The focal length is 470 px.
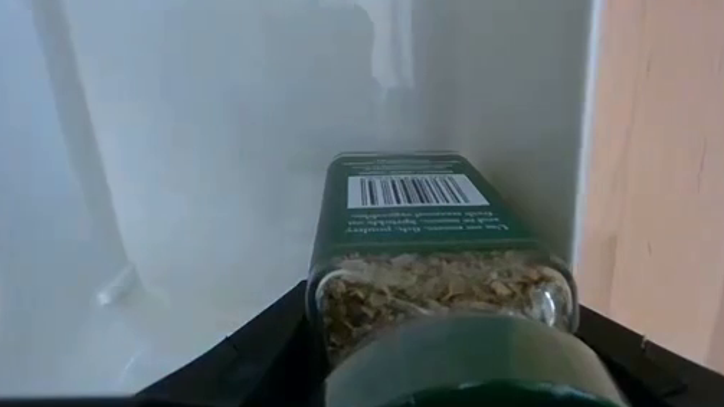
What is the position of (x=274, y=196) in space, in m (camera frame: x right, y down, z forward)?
(-0.031, -0.002, 0.166)

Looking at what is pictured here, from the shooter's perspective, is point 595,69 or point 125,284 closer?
point 595,69

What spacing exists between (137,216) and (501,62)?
137 millimetres

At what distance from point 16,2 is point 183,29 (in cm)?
5.1

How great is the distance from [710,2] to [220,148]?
6.62 inches

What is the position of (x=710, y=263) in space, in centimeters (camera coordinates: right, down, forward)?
(13.9, 2.4, 17.9)

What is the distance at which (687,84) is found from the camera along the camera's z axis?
15.8 centimetres

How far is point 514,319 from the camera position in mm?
64

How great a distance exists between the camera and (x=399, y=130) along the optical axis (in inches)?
6.30

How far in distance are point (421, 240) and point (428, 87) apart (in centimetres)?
8.9

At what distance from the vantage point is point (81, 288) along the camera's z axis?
0.180 meters

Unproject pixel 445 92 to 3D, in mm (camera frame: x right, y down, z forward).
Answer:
(28, -37, 157)

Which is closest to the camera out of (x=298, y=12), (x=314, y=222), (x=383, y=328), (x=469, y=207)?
(x=383, y=328)

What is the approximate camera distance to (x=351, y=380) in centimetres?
6.0

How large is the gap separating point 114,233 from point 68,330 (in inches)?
1.93

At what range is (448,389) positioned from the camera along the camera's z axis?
52mm

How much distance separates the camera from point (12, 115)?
0.522 ft

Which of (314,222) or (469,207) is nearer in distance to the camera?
(469,207)

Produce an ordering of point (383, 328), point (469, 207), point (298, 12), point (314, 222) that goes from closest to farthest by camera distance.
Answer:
point (383, 328), point (469, 207), point (298, 12), point (314, 222)

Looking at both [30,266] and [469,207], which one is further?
[30,266]

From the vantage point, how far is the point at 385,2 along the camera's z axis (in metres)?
0.147

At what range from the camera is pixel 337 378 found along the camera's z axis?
0.063 m

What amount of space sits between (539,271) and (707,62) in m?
0.133
